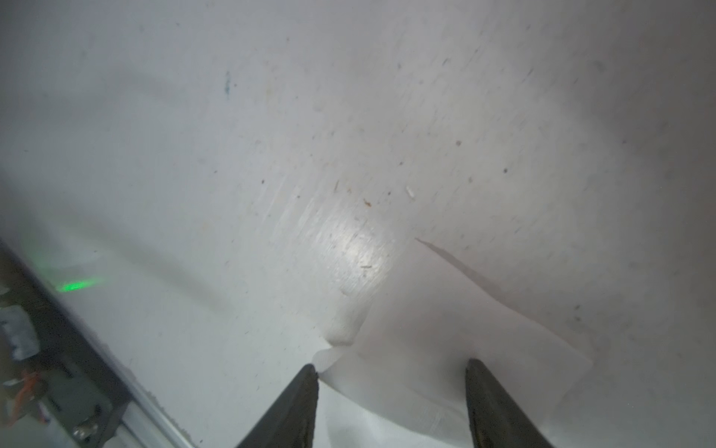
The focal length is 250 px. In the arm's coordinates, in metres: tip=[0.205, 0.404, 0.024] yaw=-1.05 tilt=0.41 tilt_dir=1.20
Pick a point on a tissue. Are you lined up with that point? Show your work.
Tissue: at (446, 349)
Where the gripper would land: (381, 360)
Offset right in the picture ≈ 0.025 m
Offset up in the picture ≈ 0.009 m
Picture right, in the arm's axes = (cos(yaw), sin(yaw)) = (cos(-1.05), sin(-1.05)) = (0.498, -0.867)
Picture up, in the arm's axes = (-sin(yaw), cos(yaw)) = (0.867, 0.498)
Move = offset right × picture right + offset up × picture up = 0.025 × (0.498, -0.867) + 0.009 × (0.867, 0.498) = (0.020, -0.017) m
Goal = tip + move = (0.205, 0.404) + (0.020, -0.017) = (0.225, 0.387) m
Distance to move = √(0.020² + (-0.017)²) = 0.026 m
Lined up (within 0.02 m)? 0.026 ≥ 0.02, so no
